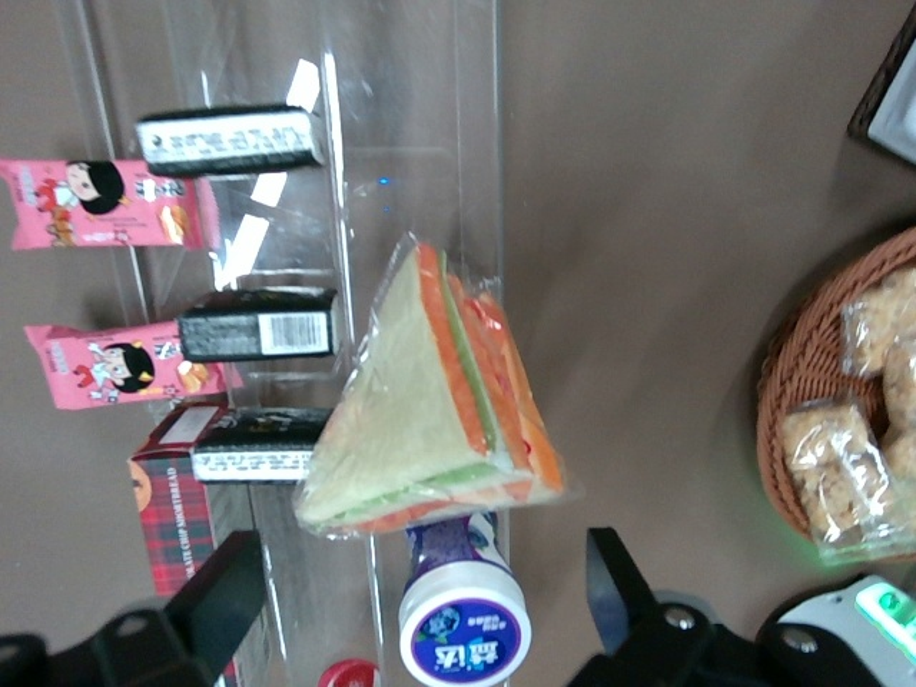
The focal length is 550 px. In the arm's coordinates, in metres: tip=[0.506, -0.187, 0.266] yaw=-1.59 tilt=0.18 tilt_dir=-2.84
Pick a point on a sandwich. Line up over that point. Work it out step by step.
Sandwich: pixel (431, 417)
Where the gripper would land: (429, 470)
Offset right in the image ≈ 0.001 m
Offset up in the image ≈ 0.016 m
Image right, in the arm's axes = (cos(yaw), sin(yaw)) = (cos(-1.59), sin(-1.59)) = (-0.019, -1.000)
Image up, in the arm's axes = (-sin(yaw), cos(yaw)) = (1.000, -0.019)
Move = offset right × image right + offset up × image up = 0.001 × (-0.019, -1.000) + 0.016 × (1.000, -0.019) = (0.016, -0.001) m
Goal = tip + move = (0.506, -0.187) + (0.016, -0.001) = (0.522, -0.188) m
Length of the move = √(0.016² + (-0.001)²) = 0.016 m
Already lined up (within 0.02 m)? 0.016 < 0.02, so yes
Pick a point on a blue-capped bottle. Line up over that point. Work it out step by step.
Blue-capped bottle: pixel (461, 614)
Where the gripper would land: (429, 470)
Offset right in the image ≈ 0.009 m
Offset up in the image ≈ -0.074 m
Image right, in the arm's axes = (cos(yaw), sin(yaw)) = (cos(-1.59), sin(-1.59)) = (-0.019, -1.000)
Image up, in the arm's axes = (-sin(yaw), cos(yaw)) = (1.000, -0.019)
Move = offset right × image right + offset up × image up = 0.009 × (-0.019, -1.000) + (-0.074) × (1.000, -0.019) = (-0.074, -0.008) m
Goal = tip + move = (0.506, -0.187) + (-0.074, -0.008) = (0.432, -0.195) m
Length of the move = √((-0.074)² + (-0.008)²) = 0.074 m
Already lined up (within 0.02 m)? 0.074 ≥ 0.02, so no
